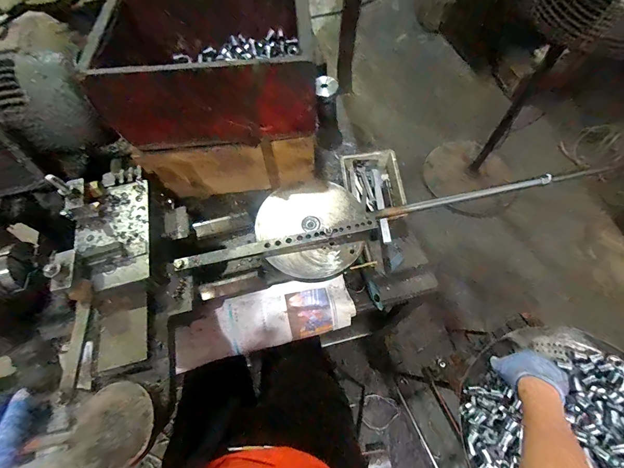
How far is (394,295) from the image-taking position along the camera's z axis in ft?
1.95

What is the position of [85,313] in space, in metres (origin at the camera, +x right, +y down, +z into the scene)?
(-0.332, 0.116, 0.439)

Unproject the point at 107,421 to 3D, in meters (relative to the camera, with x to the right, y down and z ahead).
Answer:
(-0.258, 0.237, 0.379)

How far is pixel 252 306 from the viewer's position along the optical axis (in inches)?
22.67

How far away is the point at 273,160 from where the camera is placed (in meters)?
0.63

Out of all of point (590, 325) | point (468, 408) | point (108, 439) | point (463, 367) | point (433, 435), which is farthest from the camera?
point (590, 325)

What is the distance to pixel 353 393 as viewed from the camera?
1.16 m

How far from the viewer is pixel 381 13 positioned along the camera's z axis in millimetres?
2064

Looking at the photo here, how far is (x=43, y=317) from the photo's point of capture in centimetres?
50.2

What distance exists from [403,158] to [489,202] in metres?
0.54

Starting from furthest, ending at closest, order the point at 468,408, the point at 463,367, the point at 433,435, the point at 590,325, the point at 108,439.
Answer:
1. the point at 590,325
2. the point at 433,435
3. the point at 463,367
4. the point at 468,408
5. the point at 108,439

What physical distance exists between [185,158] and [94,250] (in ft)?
0.82

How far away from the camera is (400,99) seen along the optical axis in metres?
1.77

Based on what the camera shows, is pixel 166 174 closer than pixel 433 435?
Yes

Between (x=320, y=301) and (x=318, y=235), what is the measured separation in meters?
0.16

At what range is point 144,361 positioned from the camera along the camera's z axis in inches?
16.63

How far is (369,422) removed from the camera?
1135 mm

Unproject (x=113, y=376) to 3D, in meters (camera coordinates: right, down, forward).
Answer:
(-0.275, 0.198, 0.416)

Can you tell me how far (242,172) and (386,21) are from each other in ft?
6.64

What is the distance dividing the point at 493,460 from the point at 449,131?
1511 millimetres

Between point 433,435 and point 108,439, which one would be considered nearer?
point 108,439

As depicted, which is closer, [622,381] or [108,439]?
[108,439]

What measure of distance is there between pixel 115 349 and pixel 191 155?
364mm
